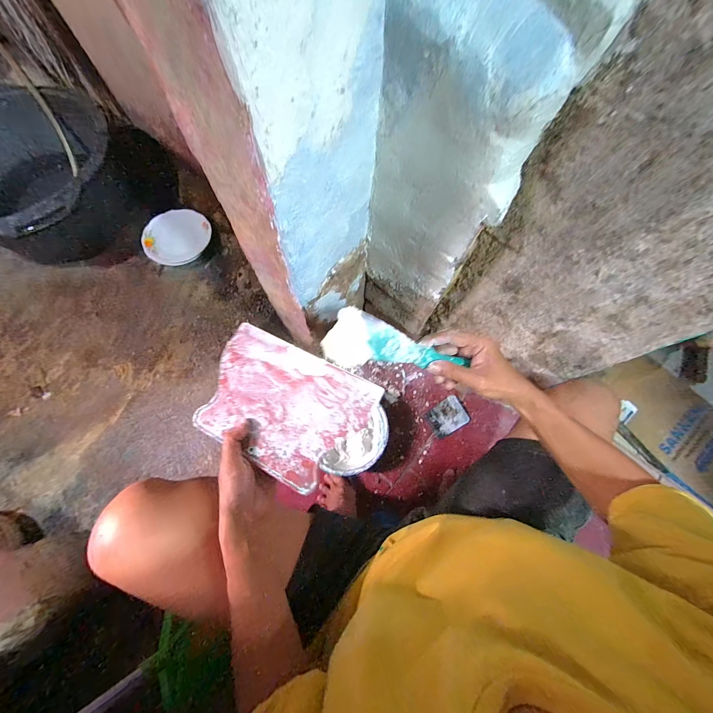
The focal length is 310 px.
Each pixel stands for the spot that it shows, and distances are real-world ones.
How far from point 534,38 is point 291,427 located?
424 millimetres

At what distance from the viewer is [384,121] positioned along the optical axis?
367 millimetres

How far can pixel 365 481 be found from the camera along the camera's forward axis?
74.5 centimetres

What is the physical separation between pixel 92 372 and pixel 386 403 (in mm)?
823

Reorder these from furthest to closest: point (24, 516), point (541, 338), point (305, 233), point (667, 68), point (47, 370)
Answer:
point (47, 370)
point (24, 516)
point (541, 338)
point (305, 233)
point (667, 68)

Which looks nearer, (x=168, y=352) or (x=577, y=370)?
(x=577, y=370)

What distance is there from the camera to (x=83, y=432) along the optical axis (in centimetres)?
78.5

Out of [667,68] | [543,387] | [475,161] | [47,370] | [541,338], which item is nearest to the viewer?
[667,68]

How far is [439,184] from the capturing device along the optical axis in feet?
1.286

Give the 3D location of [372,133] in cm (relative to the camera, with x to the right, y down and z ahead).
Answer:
(2.1, -28.0, 38.4)

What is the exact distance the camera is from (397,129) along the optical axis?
0.367 meters

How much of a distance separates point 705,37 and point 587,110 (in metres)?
0.075

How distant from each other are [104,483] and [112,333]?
1.422 ft

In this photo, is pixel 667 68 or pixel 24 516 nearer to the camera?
pixel 667 68

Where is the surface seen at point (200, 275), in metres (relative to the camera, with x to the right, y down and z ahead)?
(-0.503, -0.261, 0.987)

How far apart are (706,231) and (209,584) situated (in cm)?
62.2

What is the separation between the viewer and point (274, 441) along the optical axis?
0.354 meters

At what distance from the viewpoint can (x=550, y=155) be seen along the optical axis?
329 mm

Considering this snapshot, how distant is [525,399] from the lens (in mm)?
359

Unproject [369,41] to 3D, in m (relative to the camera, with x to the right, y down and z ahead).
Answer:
(0.012, -0.292, 0.284)

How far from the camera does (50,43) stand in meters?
0.887

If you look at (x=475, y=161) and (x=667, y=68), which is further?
(x=475, y=161)

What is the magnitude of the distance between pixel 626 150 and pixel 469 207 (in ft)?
0.487
